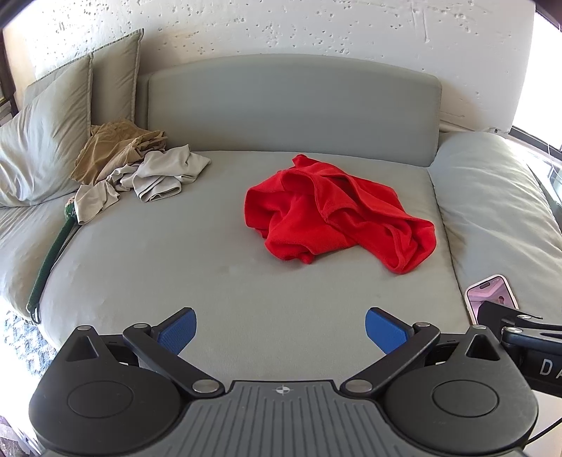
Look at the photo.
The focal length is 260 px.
The surface at x=239, y=156 sits 62.1 centimeters from the camera.
Of the surface at x=286, y=334 and the crumpled red garment at x=337, y=214, the more remote from the camera is the crumpled red garment at x=337, y=214.
The real-world distance between the crumpled red garment at x=337, y=214 and the surface at x=168, y=172 is approximately 38.5 centimeters.
Between the surface at x=341, y=75 and the surface at x=495, y=199, the object deeper in the scene is the surface at x=341, y=75.
The range from the camera to the surface at x=338, y=367 is 27.3 centimeters.
From where the picture was taken, the surface at x=168, y=172 is about 52.6 centimeters away.
From the surface at x=286, y=334 to the surface at x=302, y=56 it is 65.1 centimeters.
The segment joining the surface at x=338, y=367 and the surface at x=495, y=199 has a length of 44.8 centimeters.
